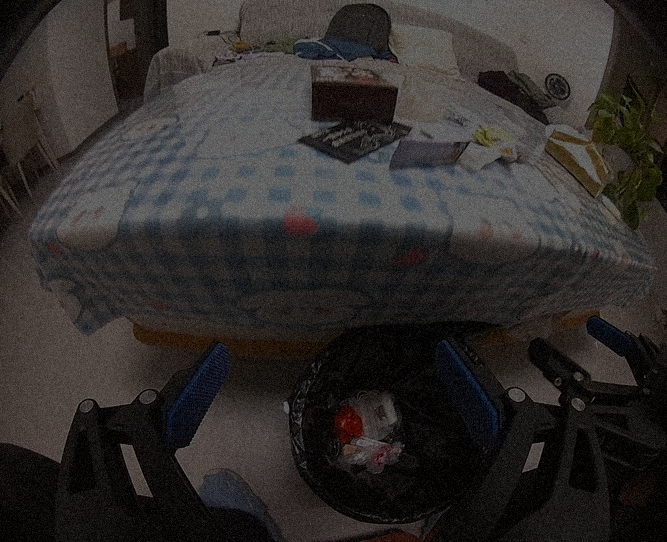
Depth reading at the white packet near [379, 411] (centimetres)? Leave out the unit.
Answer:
46.5
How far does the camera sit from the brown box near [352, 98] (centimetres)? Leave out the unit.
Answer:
21.9
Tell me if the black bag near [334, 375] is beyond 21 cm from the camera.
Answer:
Yes
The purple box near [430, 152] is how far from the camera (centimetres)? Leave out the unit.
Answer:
19.6
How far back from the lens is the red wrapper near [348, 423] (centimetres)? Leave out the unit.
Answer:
42.6
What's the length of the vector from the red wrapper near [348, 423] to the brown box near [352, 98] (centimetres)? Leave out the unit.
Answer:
50.8
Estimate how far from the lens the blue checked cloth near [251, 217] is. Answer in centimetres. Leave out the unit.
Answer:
14.9
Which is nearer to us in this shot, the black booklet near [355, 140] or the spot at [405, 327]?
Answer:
black booklet near [355, 140]
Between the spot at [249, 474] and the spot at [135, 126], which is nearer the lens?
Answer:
spot at [135, 126]
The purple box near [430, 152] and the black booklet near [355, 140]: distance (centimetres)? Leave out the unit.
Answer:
6.9
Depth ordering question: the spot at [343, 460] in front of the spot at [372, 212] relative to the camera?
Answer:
No
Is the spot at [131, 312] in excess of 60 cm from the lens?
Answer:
No
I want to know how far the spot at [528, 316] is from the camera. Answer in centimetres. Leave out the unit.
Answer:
28.5
